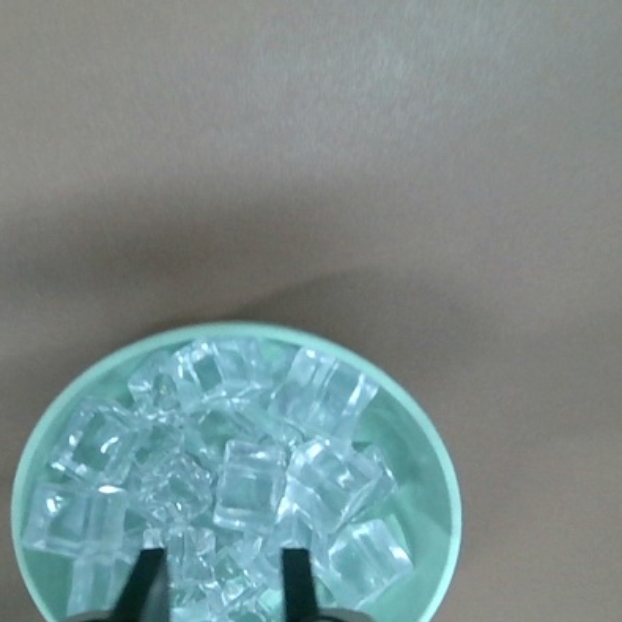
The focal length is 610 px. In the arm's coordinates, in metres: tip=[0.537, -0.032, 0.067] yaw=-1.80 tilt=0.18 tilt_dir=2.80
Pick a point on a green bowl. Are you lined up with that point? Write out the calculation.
Green bowl: pixel (429, 514)
Where the gripper would land: (231, 512)
Offset right in the picture ≈ 0.062 m
Offset up in the picture ≈ 0.004 m
Picture right, in the arm's axes = (cos(yaw), sin(yaw)) = (cos(-1.80), sin(-1.80)) = (-0.227, -0.974)
Picture up, in the arm's axes = (-sin(yaw), cos(yaw)) = (0.974, -0.227)
Move = offset right * picture right + offset up * picture up = 0.062 * (-0.227, -0.974) + 0.004 * (0.974, -0.227) = (-0.010, -0.061) m
New position = tip + move = (0.537, -0.032) + (-0.010, -0.061) = (0.527, -0.093) m
Length of the move = sqrt((-0.010)^2 + (-0.061)^2) = 0.062 m
Lined up (within 0.02 m)? 0.062 >= 0.02, so no
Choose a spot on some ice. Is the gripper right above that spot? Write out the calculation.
Ice: pixel (251, 482)
Where the gripper would land: (231, 512)
Offset right in the picture ≈ 0.007 m
Offset up in the picture ≈ 0.010 m
Picture right, in the arm's axes = (cos(yaw), sin(yaw)) = (cos(-1.80), sin(-1.80)) = (-0.227, -0.974)
Picture up, in the arm's axes = (-sin(yaw), cos(yaw)) = (0.974, -0.227)
Move = offset right * picture right + offset up * picture up = 0.007 * (-0.227, -0.974) + 0.010 * (0.974, -0.227) = (0.008, -0.009) m
New position = tip + move = (0.537, -0.032) + (0.008, -0.009) = (0.545, -0.041) m
Length of the move = sqrt(0.008^2 + (-0.009)^2) = 0.012 m
Lined up (within 0.02 m)? 0.012 < 0.02, so yes
